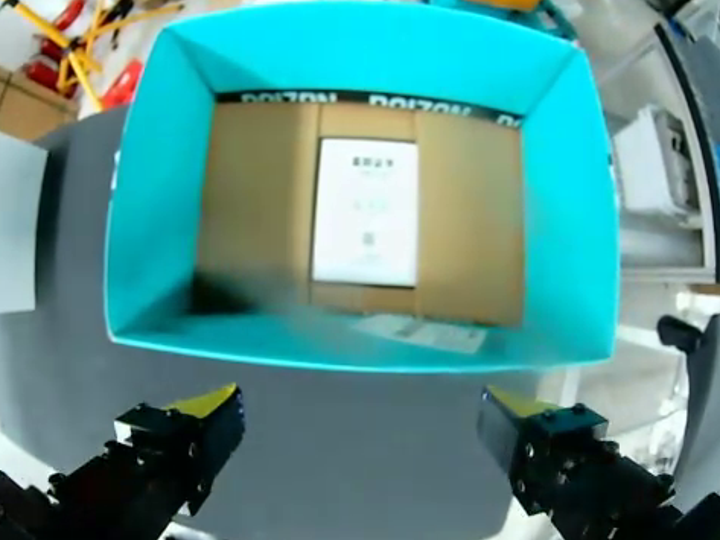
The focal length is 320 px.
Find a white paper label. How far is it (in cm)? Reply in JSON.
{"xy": [366, 209], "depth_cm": 34.8}
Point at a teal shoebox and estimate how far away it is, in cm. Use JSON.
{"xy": [151, 193], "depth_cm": 24.0}
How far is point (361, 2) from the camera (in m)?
0.19
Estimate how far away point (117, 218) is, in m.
0.20
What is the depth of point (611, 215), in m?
0.20
